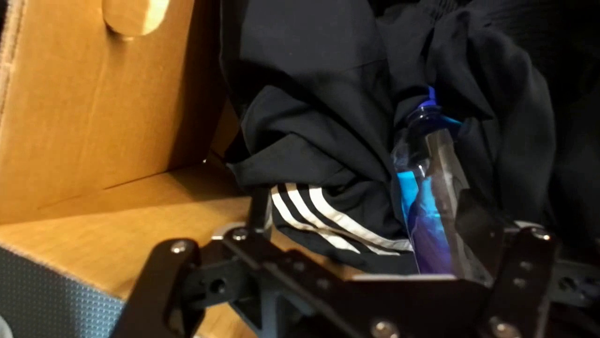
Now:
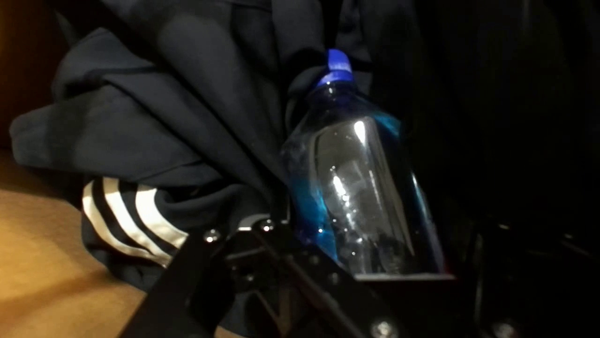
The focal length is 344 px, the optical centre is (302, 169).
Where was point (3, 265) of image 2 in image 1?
hidden
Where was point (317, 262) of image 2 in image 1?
on the gripper
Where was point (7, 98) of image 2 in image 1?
[189, 134]
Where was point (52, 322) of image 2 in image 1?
hidden
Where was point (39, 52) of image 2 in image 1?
[203, 98]
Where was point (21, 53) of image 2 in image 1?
[196, 103]
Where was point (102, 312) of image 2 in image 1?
hidden
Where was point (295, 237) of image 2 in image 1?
on the gripper
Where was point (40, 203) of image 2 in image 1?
[237, 204]
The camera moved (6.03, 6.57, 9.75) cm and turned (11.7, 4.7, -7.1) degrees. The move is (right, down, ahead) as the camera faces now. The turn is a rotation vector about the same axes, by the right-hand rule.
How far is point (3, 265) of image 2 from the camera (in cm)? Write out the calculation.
Match in image 1: hidden, so can't triangulate
Depth ≈ 13.5 cm
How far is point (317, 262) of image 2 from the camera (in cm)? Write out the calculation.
Match in image 1: it moves with the camera, so can't triangulate
Depth ≈ 9.4 cm
